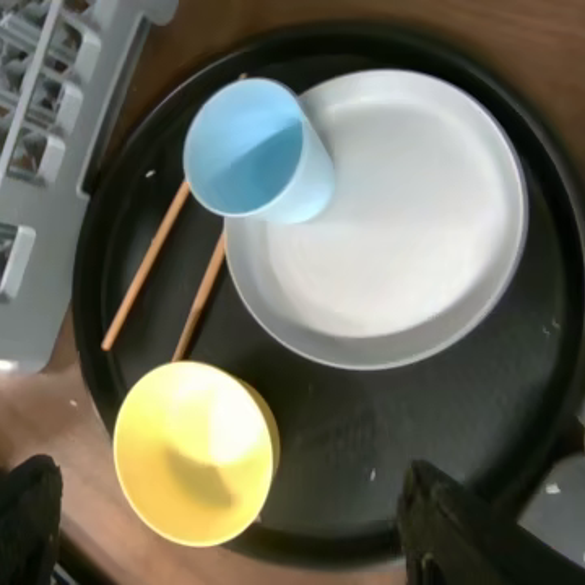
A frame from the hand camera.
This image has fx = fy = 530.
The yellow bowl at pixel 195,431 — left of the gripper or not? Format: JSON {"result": true}
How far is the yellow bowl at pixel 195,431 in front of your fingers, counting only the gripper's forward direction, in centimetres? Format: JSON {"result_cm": 24.1}
